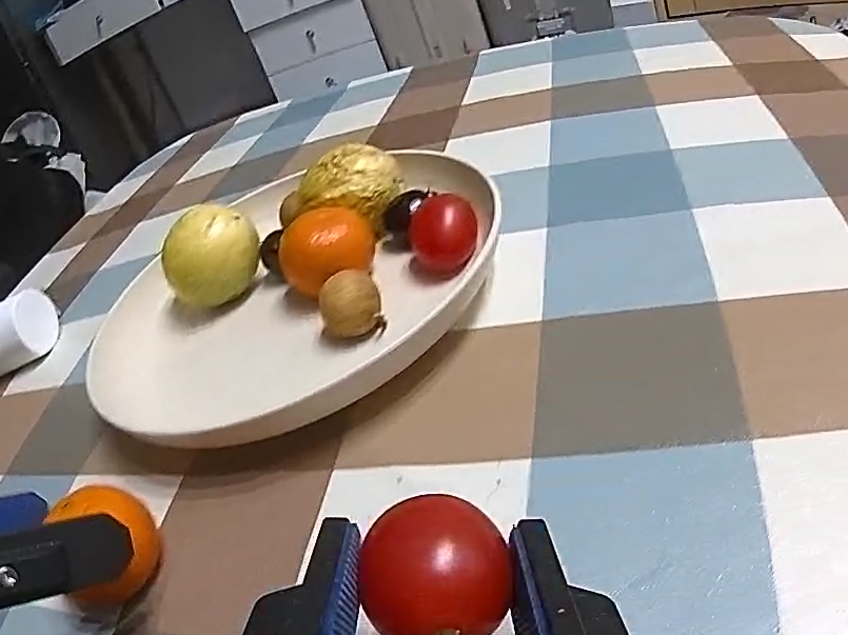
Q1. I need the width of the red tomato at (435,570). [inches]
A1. 1.2 inches.

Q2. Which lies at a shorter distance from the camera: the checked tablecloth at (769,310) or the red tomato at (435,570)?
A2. The red tomato.

